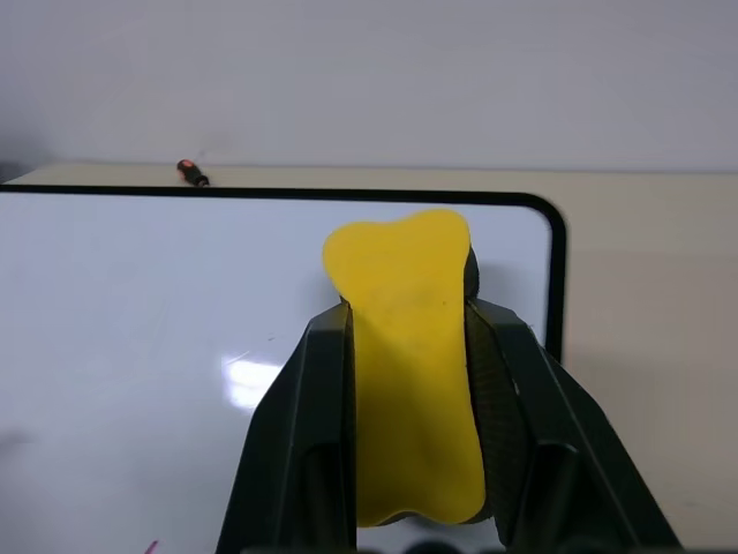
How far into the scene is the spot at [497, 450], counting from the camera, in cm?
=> I'd say 7.3 cm.
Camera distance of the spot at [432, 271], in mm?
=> The spot at [432, 271] sits about 99 mm away.
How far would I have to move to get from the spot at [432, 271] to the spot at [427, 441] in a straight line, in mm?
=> It comes to 35 mm.
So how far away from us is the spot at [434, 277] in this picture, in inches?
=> I'd estimate 3.9 in.
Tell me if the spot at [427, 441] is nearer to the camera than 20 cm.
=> yep
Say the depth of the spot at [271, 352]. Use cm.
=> It's roughly 14.1 cm from the lens.
